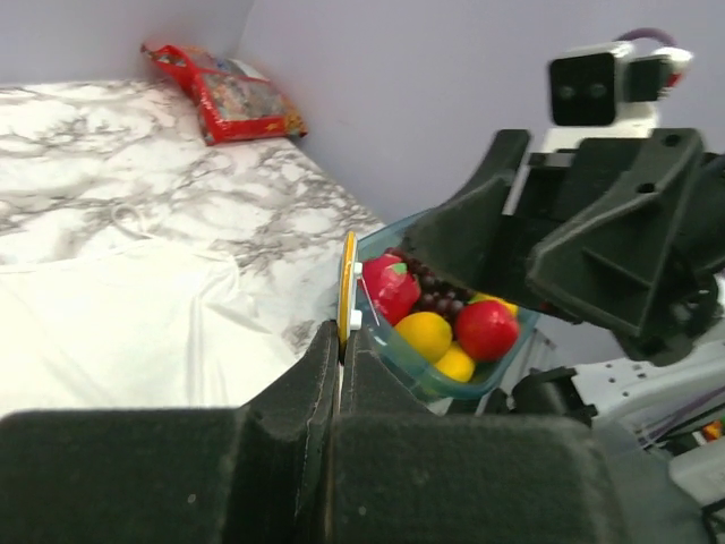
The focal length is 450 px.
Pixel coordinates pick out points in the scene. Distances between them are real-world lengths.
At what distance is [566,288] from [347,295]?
0.340 ft

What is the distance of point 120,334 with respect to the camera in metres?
0.430

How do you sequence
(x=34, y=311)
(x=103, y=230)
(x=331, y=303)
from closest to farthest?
(x=34, y=311), (x=103, y=230), (x=331, y=303)

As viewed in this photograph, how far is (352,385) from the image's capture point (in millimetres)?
91

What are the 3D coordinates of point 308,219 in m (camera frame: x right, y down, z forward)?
(-0.090, -0.092, 0.706)

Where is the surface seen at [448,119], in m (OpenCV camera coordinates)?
(0.139, -0.266, 0.745)

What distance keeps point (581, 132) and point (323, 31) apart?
25.86 inches

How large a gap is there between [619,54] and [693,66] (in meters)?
0.470

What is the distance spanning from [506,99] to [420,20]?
0.616 feet

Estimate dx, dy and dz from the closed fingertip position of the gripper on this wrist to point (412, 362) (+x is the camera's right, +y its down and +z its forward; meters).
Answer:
(0.060, 0.076, 0.350)

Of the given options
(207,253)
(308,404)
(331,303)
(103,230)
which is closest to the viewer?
(308,404)

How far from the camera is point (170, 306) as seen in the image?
18.80 inches

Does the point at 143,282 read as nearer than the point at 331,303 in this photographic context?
Yes

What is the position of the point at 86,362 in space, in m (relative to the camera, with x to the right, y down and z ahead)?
(-0.253, 0.077, 0.398)

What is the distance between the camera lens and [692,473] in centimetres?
71.2

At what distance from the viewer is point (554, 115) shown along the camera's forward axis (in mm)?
276

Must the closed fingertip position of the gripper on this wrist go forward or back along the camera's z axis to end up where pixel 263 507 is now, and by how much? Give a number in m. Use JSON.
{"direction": "back", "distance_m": 0.103}

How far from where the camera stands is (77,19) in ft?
1.955

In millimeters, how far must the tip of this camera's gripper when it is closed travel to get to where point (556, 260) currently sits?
88

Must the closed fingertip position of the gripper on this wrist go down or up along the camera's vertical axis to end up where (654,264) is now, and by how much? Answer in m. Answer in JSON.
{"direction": "up", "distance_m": 0.025}

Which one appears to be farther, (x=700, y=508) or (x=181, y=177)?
(x=700, y=508)

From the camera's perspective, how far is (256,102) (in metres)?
0.768

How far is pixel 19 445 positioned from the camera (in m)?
0.033

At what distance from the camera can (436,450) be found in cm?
3.2

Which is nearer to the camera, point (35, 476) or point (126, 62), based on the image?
point (35, 476)

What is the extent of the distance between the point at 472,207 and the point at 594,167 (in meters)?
0.069

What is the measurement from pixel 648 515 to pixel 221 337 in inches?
26.07
